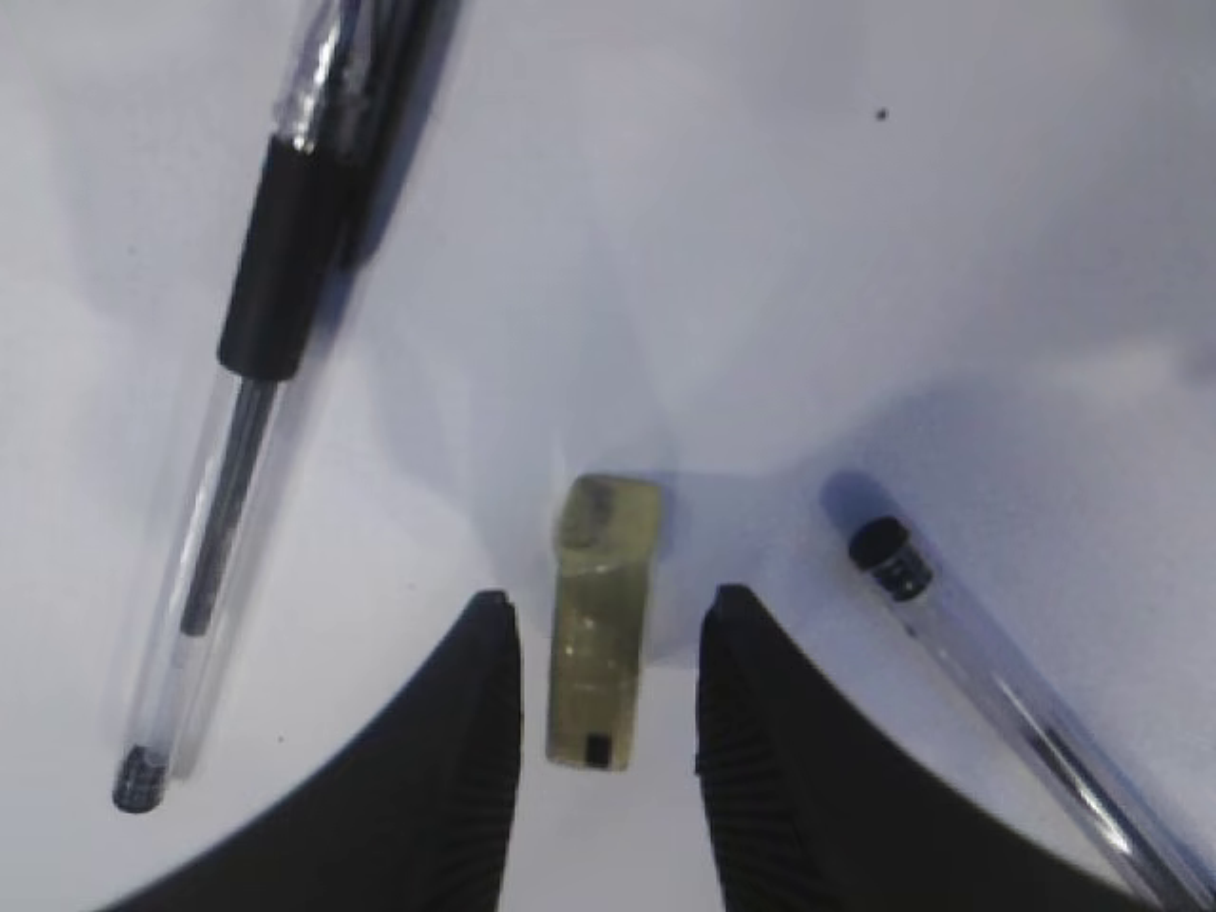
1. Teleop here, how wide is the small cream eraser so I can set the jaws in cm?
roughly 1.2 centimetres
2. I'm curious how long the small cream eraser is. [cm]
roughly 3.8 centimetres
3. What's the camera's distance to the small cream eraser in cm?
roughly 11.5 centimetres
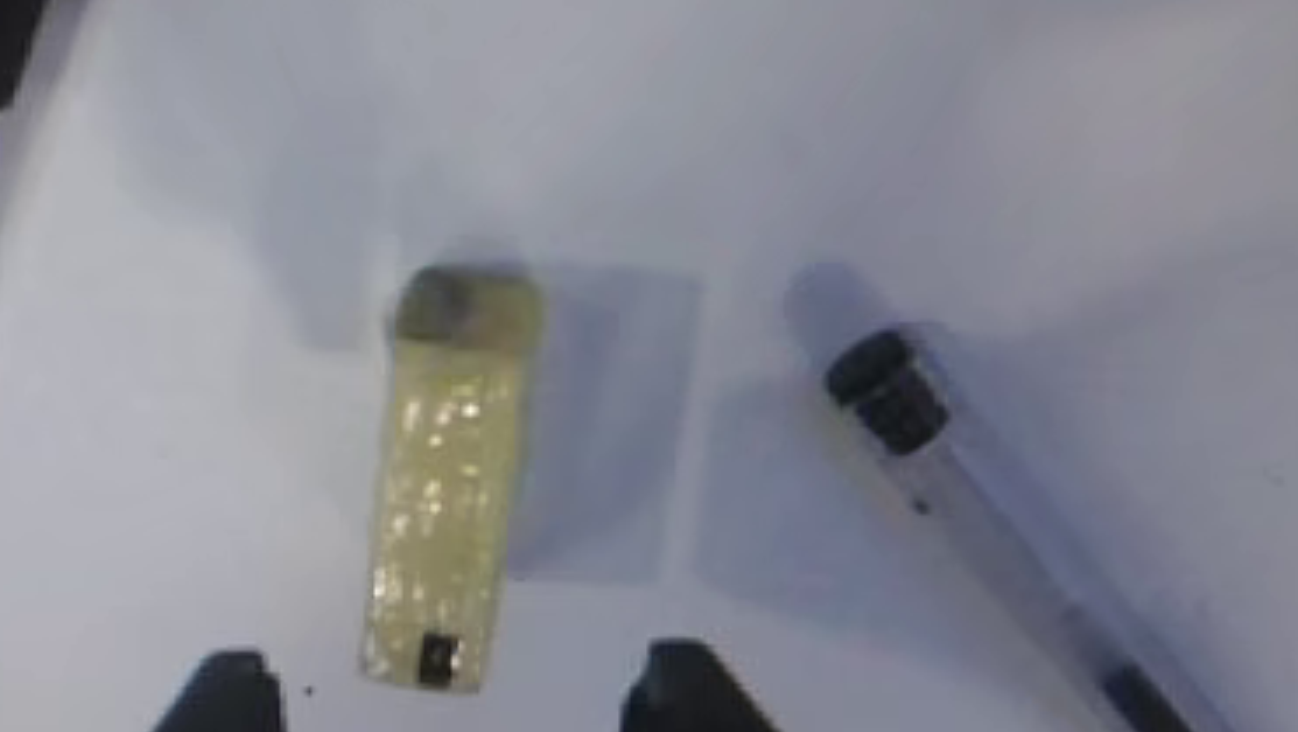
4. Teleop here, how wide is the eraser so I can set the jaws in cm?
roughly 1.2 centimetres
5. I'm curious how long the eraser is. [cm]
roughly 3.7 centimetres
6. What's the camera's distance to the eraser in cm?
roughly 14.4 centimetres
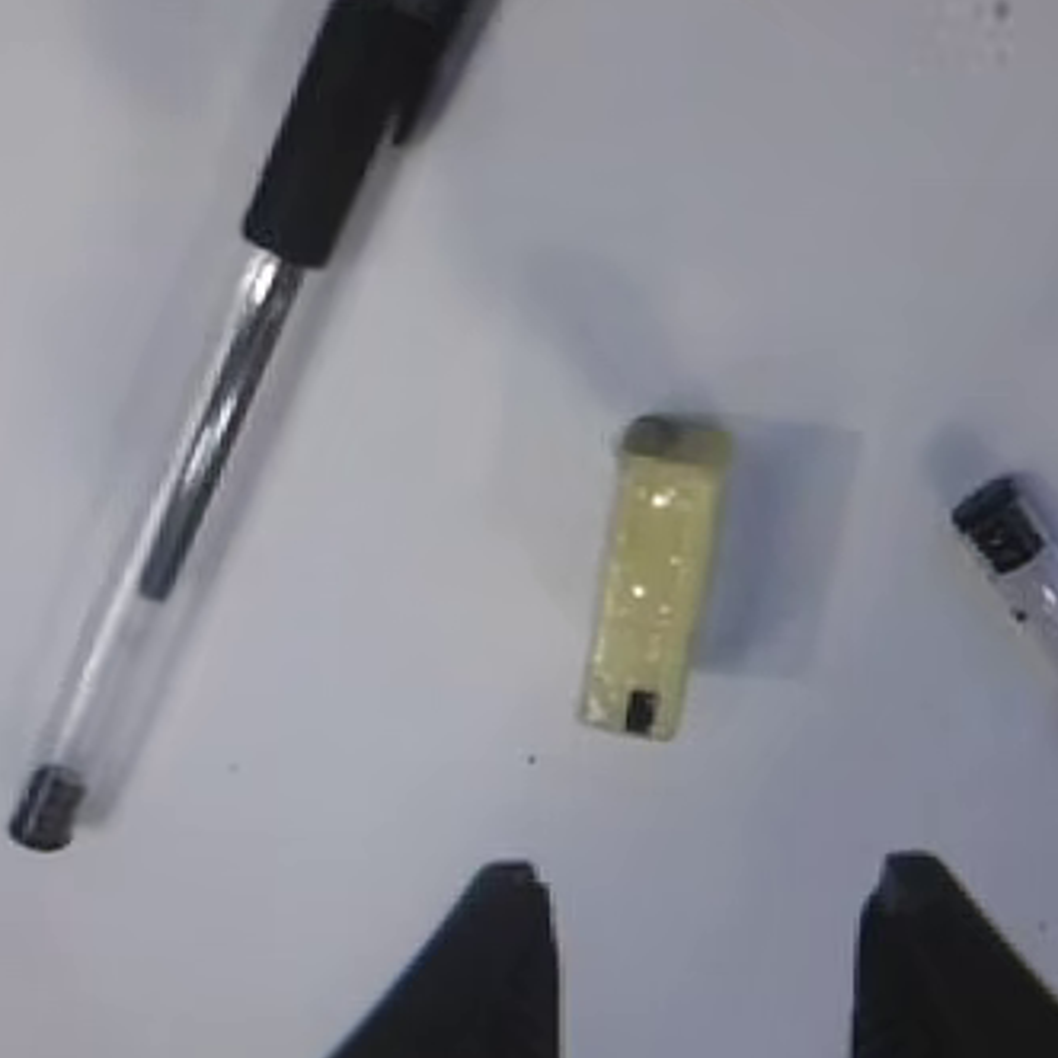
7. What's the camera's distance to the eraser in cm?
roughly 17.1 centimetres
